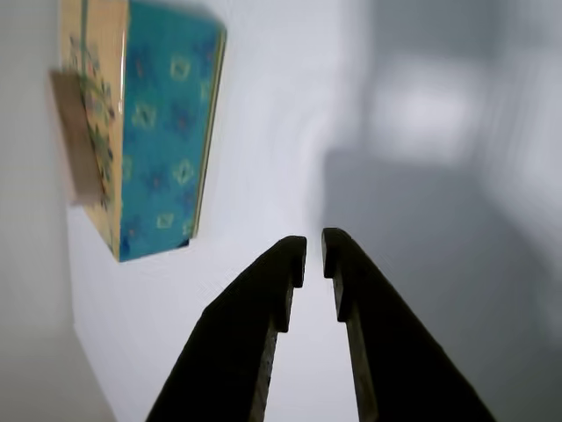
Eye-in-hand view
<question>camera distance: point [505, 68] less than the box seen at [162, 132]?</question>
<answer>Yes.</answer>
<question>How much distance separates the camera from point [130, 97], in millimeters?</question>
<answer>194</answer>
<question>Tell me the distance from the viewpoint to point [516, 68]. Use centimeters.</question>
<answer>13.6</answer>
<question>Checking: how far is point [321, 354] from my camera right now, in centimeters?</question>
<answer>20.6</answer>
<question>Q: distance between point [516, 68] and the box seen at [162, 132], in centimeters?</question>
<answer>16.2</answer>
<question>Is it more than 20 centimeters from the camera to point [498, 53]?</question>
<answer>No.</answer>
